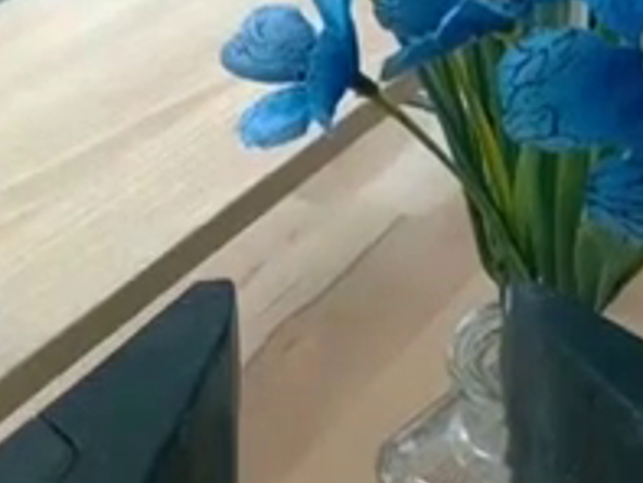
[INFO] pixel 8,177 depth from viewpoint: 33.5 centimetres
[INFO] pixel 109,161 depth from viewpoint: 33.9 centimetres
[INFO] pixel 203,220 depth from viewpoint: 30.7 centimetres
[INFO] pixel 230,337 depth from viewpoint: 9.3 centimetres
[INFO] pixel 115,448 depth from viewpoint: 7.0 centimetres
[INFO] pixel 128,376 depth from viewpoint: 8.2 centimetres
